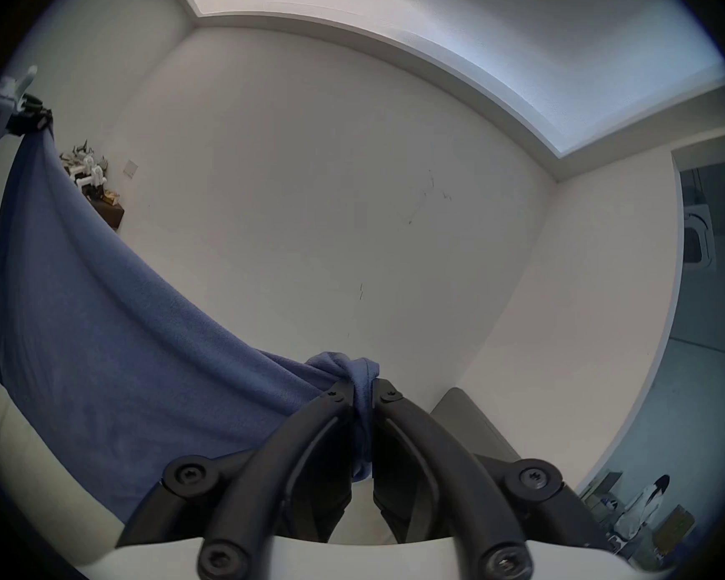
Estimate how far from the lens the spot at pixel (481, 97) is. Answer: 34.6 inches.
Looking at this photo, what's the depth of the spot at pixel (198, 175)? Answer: 39.0 inches.
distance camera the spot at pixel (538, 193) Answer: 41.6 inches.
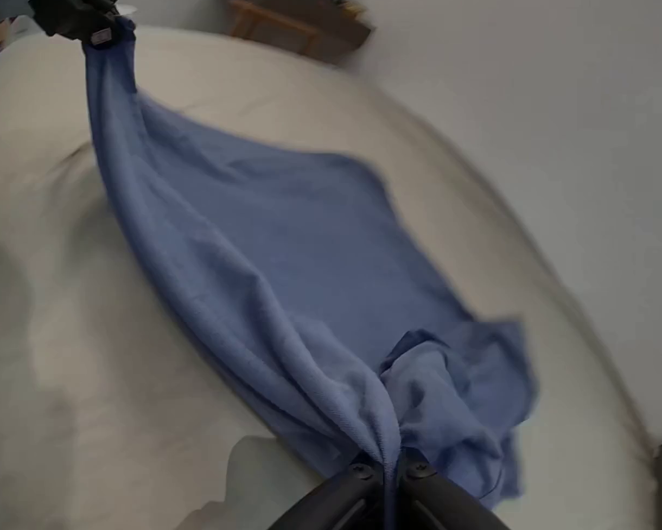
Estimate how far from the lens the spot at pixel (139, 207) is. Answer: 9.2 inches.
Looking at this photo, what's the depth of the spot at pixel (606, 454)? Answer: 14.1 inches.
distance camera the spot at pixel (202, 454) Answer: 6.3 inches.
